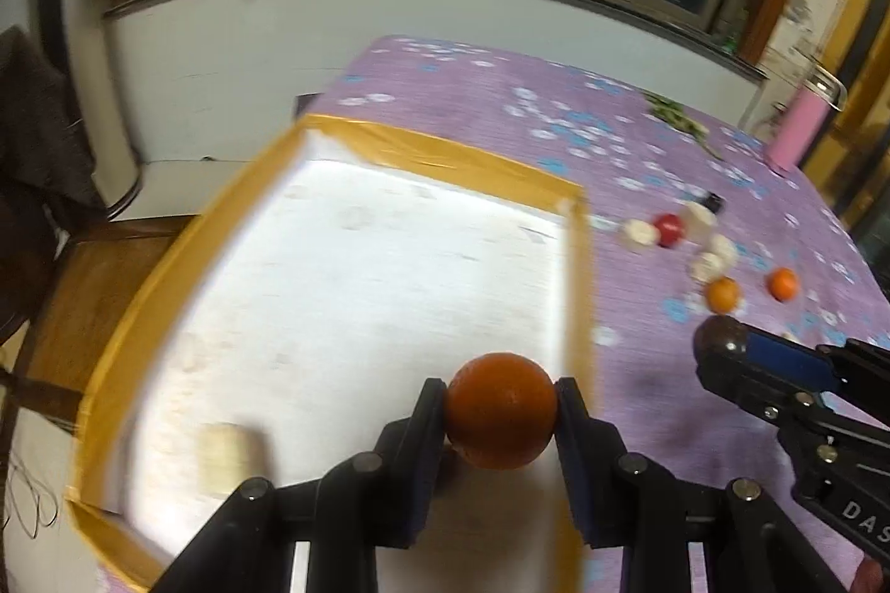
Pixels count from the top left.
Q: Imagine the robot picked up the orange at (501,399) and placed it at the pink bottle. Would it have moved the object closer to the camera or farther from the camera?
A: Farther
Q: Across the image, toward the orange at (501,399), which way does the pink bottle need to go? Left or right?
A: Left
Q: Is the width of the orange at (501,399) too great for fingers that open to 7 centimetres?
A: No
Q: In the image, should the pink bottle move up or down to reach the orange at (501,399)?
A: Down
